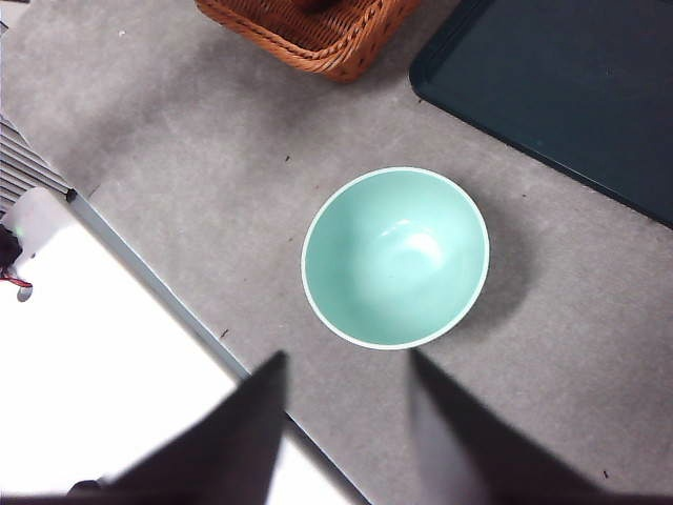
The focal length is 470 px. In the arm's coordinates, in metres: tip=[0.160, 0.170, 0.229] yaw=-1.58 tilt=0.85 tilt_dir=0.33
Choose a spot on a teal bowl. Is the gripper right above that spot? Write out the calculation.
Teal bowl: at (395, 249)
Spot straight below the gripper: (460, 421)
Offset right in the image ~ -0.034 m
Offset up in the image ~ 0.119 m
Image right, in the arm's axes = (cos(yaw), sin(yaw)) = (cos(-1.58), sin(-1.58)) = (-0.009, -1.000)
Image up, in the arm's axes = (-sin(yaw), cos(yaw)) = (1.000, -0.009)
Move = offset right * image right + offset up * image up = -0.034 * (-0.009, -1.000) + 0.119 * (1.000, -0.009) = (0.119, 0.033) m
New position = tip + move = (0.160, 0.170) + (0.119, 0.033) = (0.279, 0.203) m
Distance to move = sqrt(0.119**2 + 0.033**2) = 0.123 m
Lined up (within 0.02 m)? 0.123 >= 0.02, so no
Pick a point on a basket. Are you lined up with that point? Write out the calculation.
Basket: at (355, 39)
Spot straight below the gripper: (460, 421)
Offset right in the image ~ -0.041 m
Offset up in the image ~ 0.262 m
Image right, in the arm's axes = (cos(yaw), sin(yaw)) = (cos(-1.58), sin(-1.58)) = (-0.009, -1.000)
Image up, in the arm's axes = (-sin(yaw), cos(yaw)) = (1.000, -0.009)
Move = offset right * image right + offset up * image up = -0.041 * (-0.009, -1.000) + 0.262 * (1.000, -0.009) = (0.262, 0.039) m
New position = tip + move = (0.160, 0.170) + (0.262, 0.039) = (0.422, 0.209) m
Distance to move = sqrt(0.262**2 + 0.039**2) = 0.265 m
Lined up (within 0.02 m)? 0.265 >= 0.02, so no
